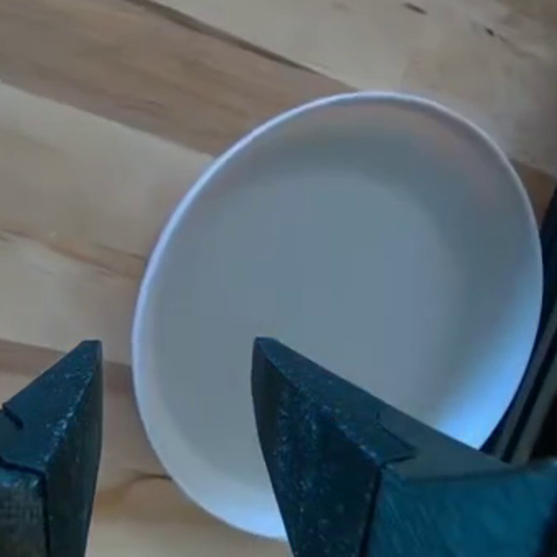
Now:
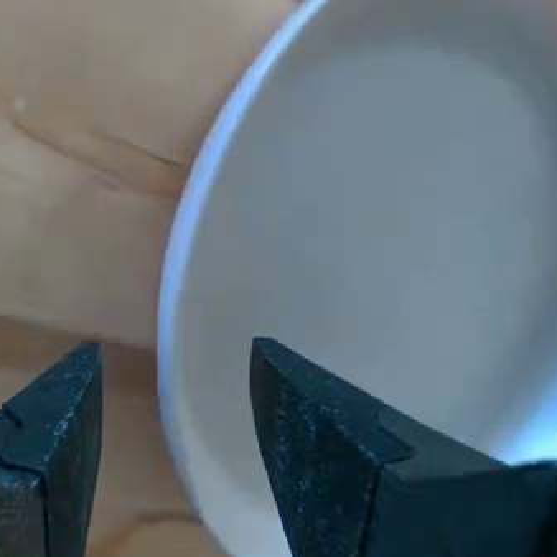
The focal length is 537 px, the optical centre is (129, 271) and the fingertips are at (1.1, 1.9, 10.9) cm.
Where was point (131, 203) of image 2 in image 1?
[118, 283]
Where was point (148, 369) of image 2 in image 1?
[128, 379]
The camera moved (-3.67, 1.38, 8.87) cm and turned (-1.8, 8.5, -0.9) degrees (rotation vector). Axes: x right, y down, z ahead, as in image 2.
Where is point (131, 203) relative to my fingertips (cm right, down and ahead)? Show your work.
Same point in image 1: (118, 283)
Lens distortion: small
Without the rotation = (118, 283) rotated by (1.8, -8.5, 0.9) degrees = (37, 265)
Parallax in x = 37 − 131 = -94 px
Pixels from centre = 37 − 129 = -92 px
Depth = (focal length × move right − pixels from centre × move ahead) ÷ parallax = (537 × (-3.67) − (-92) × 8.87) ÷ (-94) = (-1970.79 − (-816.04)) ÷ (-94) = -1154.75 ÷ (-94) = 12.3 cm
Right of the camera = (x − centre x) × depth ÷ focal length = (131 − 129) × 12.3 ÷ 537 = 0.0 cm
Down from the camera = (y − centre y) × depth ÷ focal length = (203 − 271) × 12.3 ÷ 537 = -1.6 cm
From the fingertips = (right, down, depth) − fingertips = (0.0, -1.6, 12.3) − (1.1, 1.9, 10.9) = (-1.1, -3.5, 1.4) cm
Between the fingers? no
